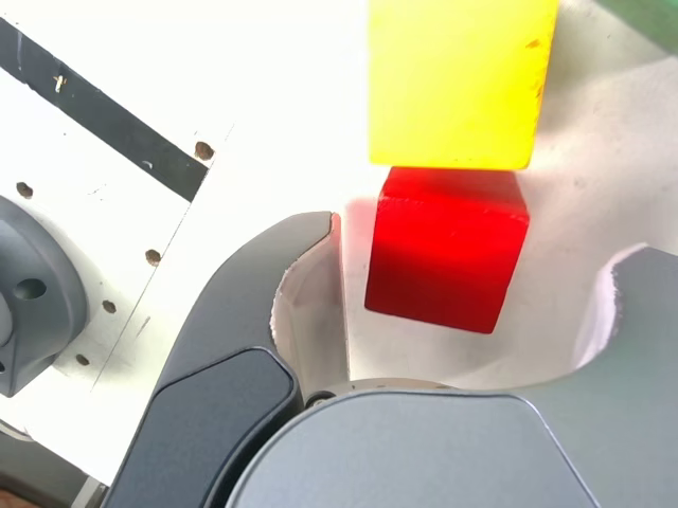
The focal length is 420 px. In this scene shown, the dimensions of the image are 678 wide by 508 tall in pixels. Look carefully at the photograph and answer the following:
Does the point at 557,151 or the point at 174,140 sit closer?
the point at 557,151

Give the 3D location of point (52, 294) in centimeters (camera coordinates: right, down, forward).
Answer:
(-14.5, 2.1, 20.9)

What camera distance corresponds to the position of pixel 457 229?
0.358 ft

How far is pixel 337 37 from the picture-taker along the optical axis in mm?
133

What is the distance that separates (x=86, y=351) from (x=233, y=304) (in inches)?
8.54

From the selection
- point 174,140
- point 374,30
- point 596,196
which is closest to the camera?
point 374,30

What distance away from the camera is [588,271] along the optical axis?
0.150m

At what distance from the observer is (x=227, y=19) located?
139mm

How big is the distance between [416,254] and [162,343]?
0.561 ft

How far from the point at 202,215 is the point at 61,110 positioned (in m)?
0.072

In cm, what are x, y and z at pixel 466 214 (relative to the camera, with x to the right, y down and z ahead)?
(3.4, -1.0, 10.7)

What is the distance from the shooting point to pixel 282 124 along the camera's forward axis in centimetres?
15.2

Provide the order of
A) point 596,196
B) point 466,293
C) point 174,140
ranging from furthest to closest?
point 174,140 → point 596,196 → point 466,293

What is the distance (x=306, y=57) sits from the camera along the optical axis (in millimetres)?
139

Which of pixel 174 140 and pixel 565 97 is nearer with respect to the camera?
pixel 565 97

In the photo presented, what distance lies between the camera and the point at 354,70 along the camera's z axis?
0.137 meters

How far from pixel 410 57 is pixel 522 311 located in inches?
4.44

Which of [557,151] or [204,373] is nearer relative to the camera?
[204,373]

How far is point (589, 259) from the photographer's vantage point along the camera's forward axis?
148 millimetres

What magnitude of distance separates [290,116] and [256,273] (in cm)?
8.1

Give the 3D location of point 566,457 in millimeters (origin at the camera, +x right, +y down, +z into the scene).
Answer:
(28, 25, 51)

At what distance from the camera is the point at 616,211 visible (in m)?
0.138

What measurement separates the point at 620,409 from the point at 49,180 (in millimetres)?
226
